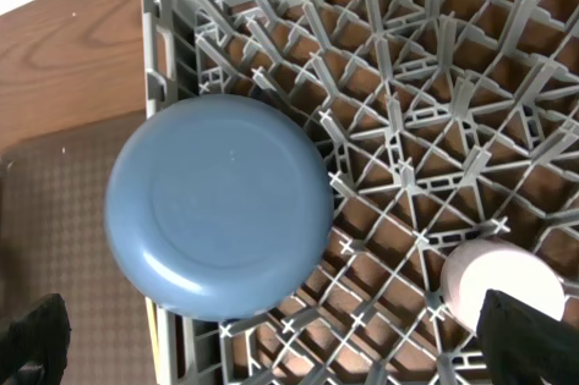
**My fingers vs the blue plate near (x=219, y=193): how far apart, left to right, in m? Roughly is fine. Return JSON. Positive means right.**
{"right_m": -0.05}

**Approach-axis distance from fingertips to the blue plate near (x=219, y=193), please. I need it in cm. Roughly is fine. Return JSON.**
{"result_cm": 20}

